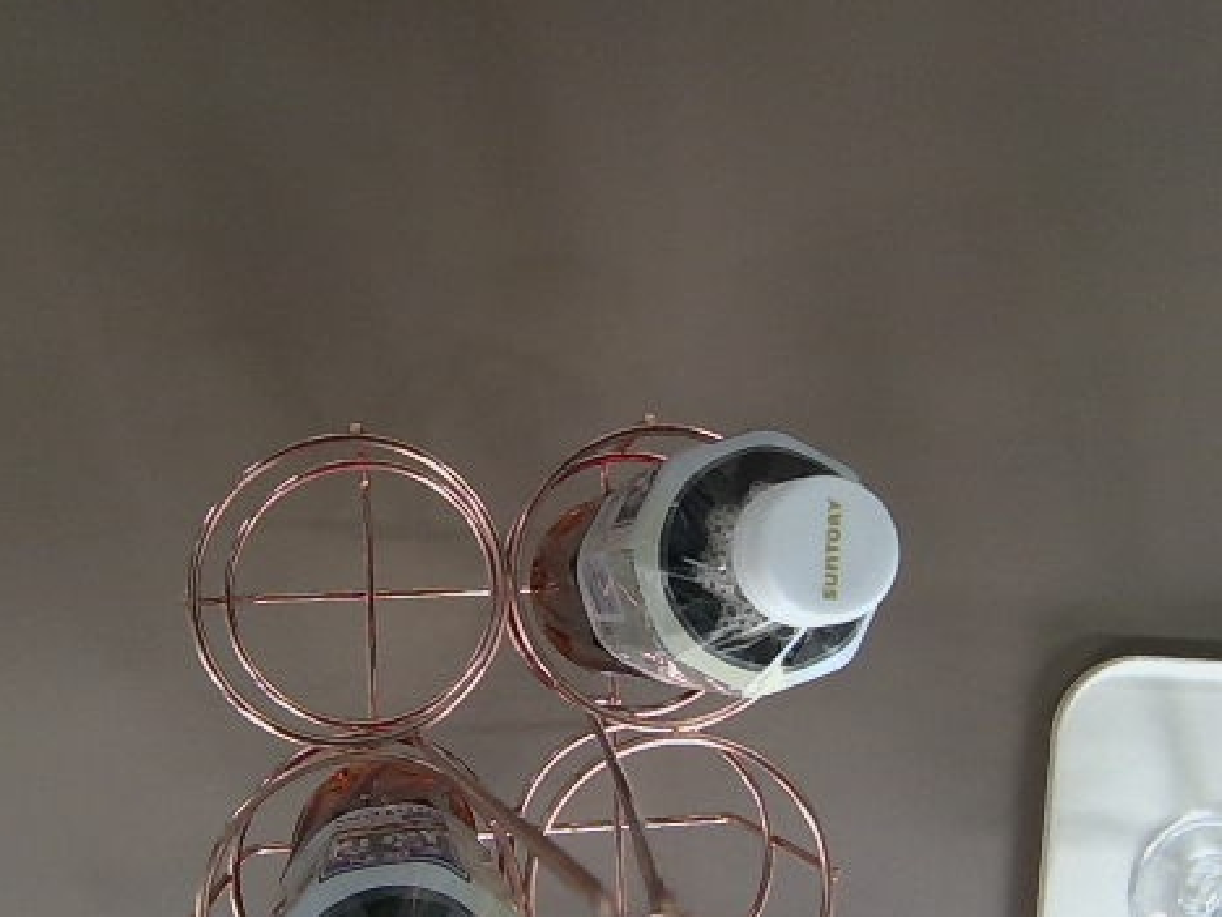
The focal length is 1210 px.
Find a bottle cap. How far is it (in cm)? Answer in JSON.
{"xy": [815, 547], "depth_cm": 25.5}
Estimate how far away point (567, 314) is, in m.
0.48
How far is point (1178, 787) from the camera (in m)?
0.51
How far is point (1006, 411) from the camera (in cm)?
50.0
